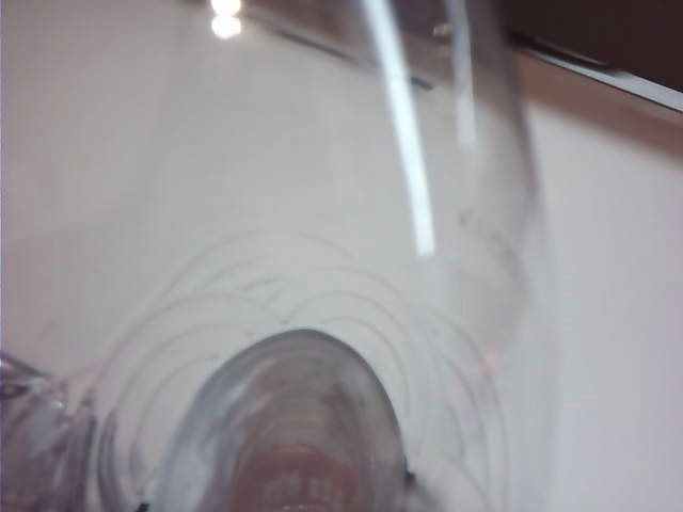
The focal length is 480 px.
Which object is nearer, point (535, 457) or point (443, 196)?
point (535, 457)

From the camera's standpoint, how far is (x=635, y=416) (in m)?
0.243

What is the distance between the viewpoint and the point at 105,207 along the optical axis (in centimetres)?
27.7

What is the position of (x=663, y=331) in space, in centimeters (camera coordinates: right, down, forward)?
(18.6, 4.5, 28.7)

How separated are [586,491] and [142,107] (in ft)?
1.150

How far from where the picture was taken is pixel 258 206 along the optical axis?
29.8cm

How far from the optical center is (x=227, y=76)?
0.390 metres

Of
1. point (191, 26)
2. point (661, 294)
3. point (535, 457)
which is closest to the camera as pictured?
point (535, 457)

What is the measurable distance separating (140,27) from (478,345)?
15.02 inches

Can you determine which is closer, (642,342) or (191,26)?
(642,342)

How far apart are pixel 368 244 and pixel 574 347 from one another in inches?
5.05

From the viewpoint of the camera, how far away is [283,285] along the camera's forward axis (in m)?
0.263

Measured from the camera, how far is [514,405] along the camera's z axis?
9.48 inches

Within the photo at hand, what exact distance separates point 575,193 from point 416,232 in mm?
144

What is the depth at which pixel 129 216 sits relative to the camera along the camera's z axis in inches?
10.86

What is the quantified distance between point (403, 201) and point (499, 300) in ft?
0.302

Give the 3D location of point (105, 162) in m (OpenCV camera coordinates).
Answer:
(-0.150, -0.057, 0.302)

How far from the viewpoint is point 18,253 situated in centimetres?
24.8

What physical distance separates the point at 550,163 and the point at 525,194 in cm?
5.4

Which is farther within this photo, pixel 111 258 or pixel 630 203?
pixel 630 203

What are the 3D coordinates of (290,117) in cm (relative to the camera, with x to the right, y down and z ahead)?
(-4.3, -10.3, 36.8)

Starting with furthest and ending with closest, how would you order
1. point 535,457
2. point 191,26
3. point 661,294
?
point 191,26 → point 661,294 → point 535,457

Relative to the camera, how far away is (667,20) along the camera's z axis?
452 mm
